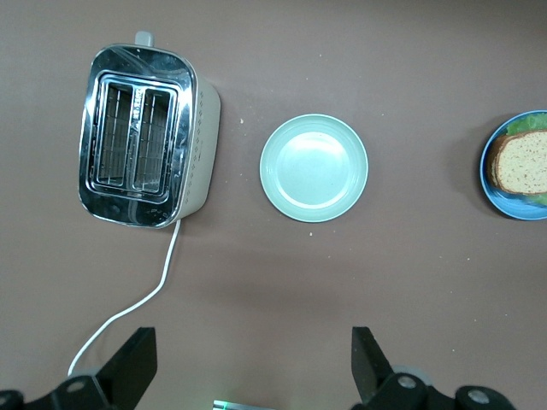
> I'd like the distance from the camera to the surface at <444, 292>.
65.7 cm
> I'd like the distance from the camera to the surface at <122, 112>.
47.8 cm
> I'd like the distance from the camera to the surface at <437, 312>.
66.3 cm
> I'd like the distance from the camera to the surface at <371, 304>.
66.5 cm
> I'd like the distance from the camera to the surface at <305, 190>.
63.2 cm
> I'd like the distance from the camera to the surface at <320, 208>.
63.1 cm
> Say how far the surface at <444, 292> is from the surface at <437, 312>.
4.3 cm
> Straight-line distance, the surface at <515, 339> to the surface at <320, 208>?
48.2 cm
